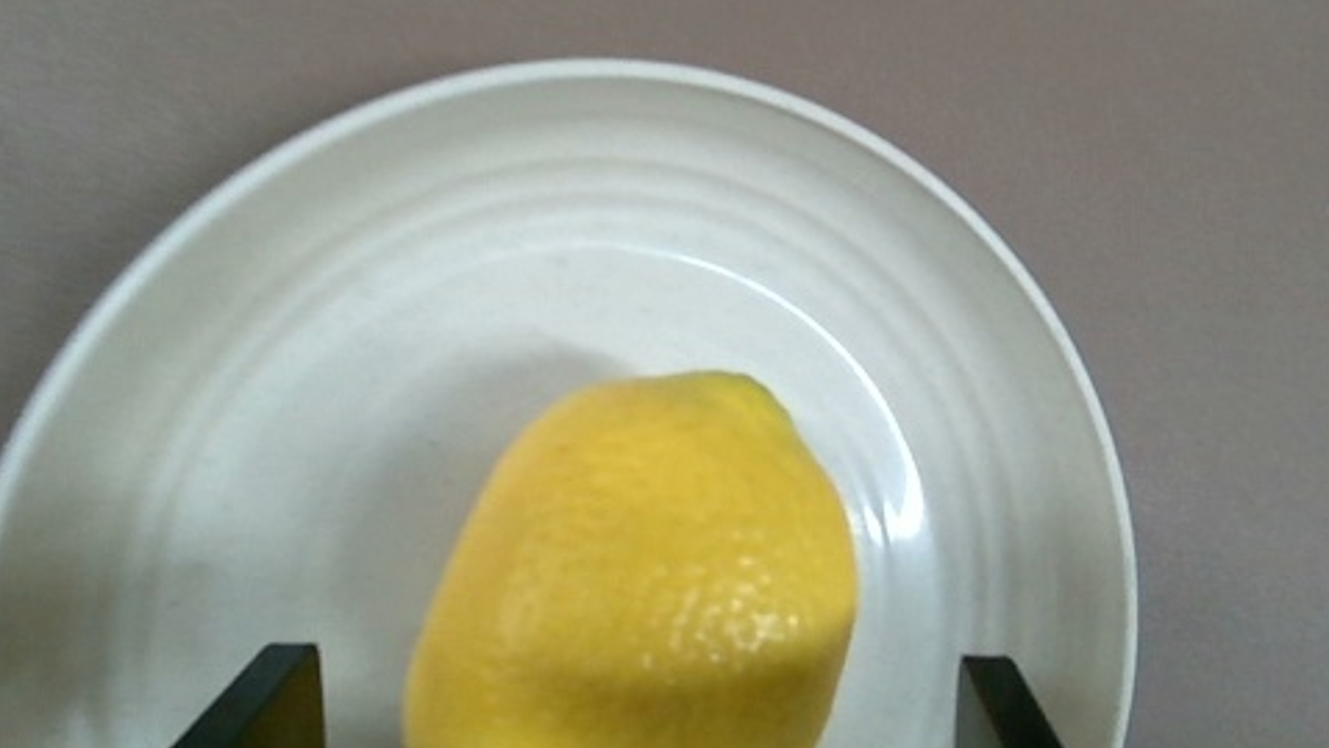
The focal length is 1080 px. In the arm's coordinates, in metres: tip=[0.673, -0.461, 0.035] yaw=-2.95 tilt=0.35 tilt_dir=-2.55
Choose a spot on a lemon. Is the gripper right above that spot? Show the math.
Lemon: pixel (635, 640)
Going straight down, the gripper lands at: (641, 705)
Error right in the image ≈ -0.007 m
Error up in the image ≈ 0.018 m
Image right, in the arm's axes = (cos(yaw), sin(yaw)) = (cos(-2.95), sin(-2.95)) = (-0.982, -0.190)
Image up, in the arm's axes = (-sin(yaw), cos(yaw)) = (0.190, -0.982)
Move = error right × image right + error up × image up = -0.007 × (-0.982, -0.190) + 0.018 × (0.190, -0.982) = (0.010, -0.016) m
Target = tip + move = (0.673, -0.461) + (0.010, -0.016) = (0.683, -0.477) m
Length of the move = √(0.010² + (-0.016)²) = 0.019 m
Lined up (within 0.02 m)? 0.019 < 0.02, so yes
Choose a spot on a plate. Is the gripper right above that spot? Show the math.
Plate: pixel (246, 465)
Going straight down, the gripper lands at: (641, 705)
Error right in the image ≈ -0.058 m
Error up in the image ≈ 0.037 m
Image right, in the arm's axes = (cos(yaw), sin(yaw)) = (cos(-2.95), sin(-2.95)) = (-0.982, -0.190)
Image up, in the arm's axes = (-sin(yaw), cos(yaw)) = (0.190, -0.982)
Move = error right × image right + error up × image up = -0.058 × (-0.982, -0.190) + 0.037 × (0.190, -0.982) = (0.064, -0.025) m
Target = tip + move = (0.673, -0.461) + (0.064, -0.025) = (0.737, -0.486) m
Length of the move = √(0.064² + (-0.025)²) = 0.069 m
Lined up (within 0.02 m)? 0.069 ≥ 0.02, so no
